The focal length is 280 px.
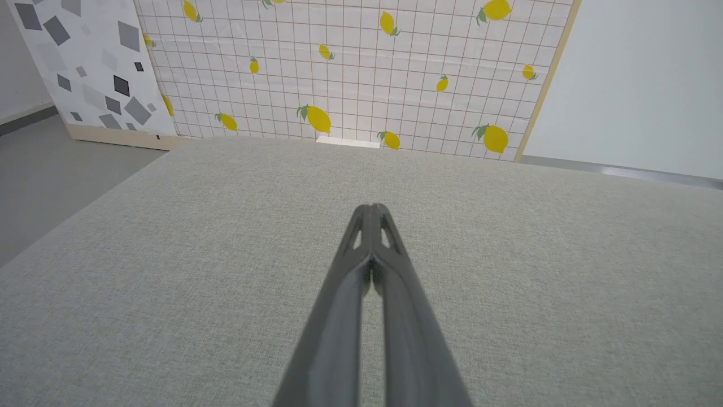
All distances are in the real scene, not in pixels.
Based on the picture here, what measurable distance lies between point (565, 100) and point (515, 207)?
926 mm

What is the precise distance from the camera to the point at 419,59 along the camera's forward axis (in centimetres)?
80.2

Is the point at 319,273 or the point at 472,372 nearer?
the point at 472,372

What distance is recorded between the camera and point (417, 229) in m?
0.271

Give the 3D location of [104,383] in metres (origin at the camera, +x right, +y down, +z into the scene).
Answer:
(-0.156, 0.116, 0.156)

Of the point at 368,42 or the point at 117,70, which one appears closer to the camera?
the point at 368,42

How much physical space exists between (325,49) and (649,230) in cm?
83.0

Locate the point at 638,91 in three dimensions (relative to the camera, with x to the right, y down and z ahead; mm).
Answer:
(962, -351, 905)

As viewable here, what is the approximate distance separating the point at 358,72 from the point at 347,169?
58.8 centimetres

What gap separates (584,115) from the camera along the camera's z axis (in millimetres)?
978

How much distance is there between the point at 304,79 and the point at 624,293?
2.943 feet

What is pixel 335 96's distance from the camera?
90.3cm

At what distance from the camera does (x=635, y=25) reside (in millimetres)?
803

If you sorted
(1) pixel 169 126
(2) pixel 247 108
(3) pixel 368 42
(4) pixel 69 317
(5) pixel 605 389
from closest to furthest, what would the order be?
(5) pixel 605 389 < (4) pixel 69 317 < (3) pixel 368 42 < (2) pixel 247 108 < (1) pixel 169 126

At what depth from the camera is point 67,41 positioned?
910mm

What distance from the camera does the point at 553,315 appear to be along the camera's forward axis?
20.0 centimetres

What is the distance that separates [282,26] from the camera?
0.801 meters

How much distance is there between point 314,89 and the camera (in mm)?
897

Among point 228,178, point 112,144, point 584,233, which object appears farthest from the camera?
point 112,144

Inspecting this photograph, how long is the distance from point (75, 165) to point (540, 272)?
60.33 inches

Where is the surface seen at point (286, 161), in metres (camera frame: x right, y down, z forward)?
(-0.102, -0.044, 0.383)

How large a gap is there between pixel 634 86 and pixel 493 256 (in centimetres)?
113.5
